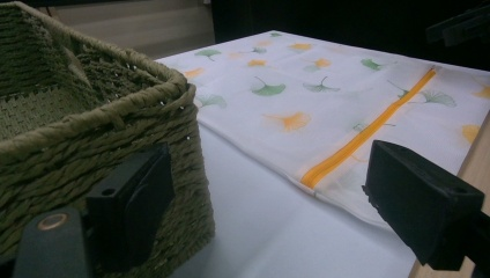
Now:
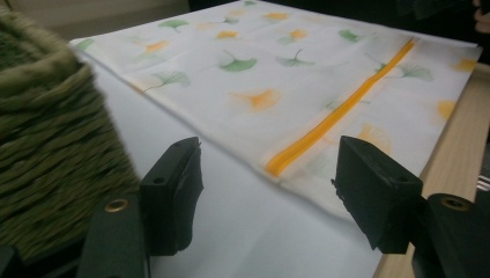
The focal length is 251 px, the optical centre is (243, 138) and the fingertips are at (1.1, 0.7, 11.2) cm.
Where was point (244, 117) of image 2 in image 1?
[278, 136]
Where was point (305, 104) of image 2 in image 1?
[334, 126]
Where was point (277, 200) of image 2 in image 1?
[312, 210]
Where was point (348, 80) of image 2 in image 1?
[372, 105]
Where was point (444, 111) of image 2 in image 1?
[468, 135]
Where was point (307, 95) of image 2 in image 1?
[335, 117]
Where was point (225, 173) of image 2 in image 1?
[264, 183]
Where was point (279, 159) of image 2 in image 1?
[313, 173]
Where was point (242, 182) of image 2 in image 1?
[280, 192]
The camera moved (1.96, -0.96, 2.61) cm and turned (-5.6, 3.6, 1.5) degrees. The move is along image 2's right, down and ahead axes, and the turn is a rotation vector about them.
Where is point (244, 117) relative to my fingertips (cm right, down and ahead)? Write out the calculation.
Same point in image 1: (278, 136)
Lens distortion: small
Corrected for the turn = (278, 136) rotated by (5.6, -3.6, -1.5) degrees = (262, 111)
Shift in x = 262 - 244 = 18 px
Pixels from centre = 262 - 243 = 19 px
Depth = (focal length × move right - pixels from centre × move ahead) / shift = (251 × 1.96 - 19 × 2.61) / 18 = (491.96 - 49.59) / 18 = 442.37 / 18 = 24.6 cm
Right of the camera = (x - centre x) × depth / focal length = (244 - 243) × 24.6 / 251 = 0.1 cm
Down from the camera = (y - centre y) × depth / focal length = (117 - 138) × 24.6 / 251 = -2.1 cm
From the fingertips = (right, down, depth) - fingertips = (0.1, -2.1, 24.6) - (1.1, 0.7, 11.2) = (-1.0, -2.8, 13.4) cm
Between the fingers? no
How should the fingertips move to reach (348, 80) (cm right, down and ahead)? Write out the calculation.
Same point in image 1: (372, 105)
Lens distortion: small
Corrected for the turn = (372, 105) rotated by (5.6, -3.6, -1.5) degrees = (354, 78)
Shift in x = 354 - 348 = 6 px, too small to triangulate
Depth by eye ≈ 31.5 cm
Right of the camera = (x - centre x) × depth / focal length = (348 - 243) × 31.5 / 251 = 13.2 cm
Down from the camera = (y - centre y) × depth / focal length = (80 - 138) × 31.5 / 251 = -7.3 cm
From the fingertips = (right, down, depth) - fingertips = (13.2, -7.3, 31.5) - (1.1, 0.7, 11.2) = (12.1, -8.0, 20.3) cm
Between the fingers? no
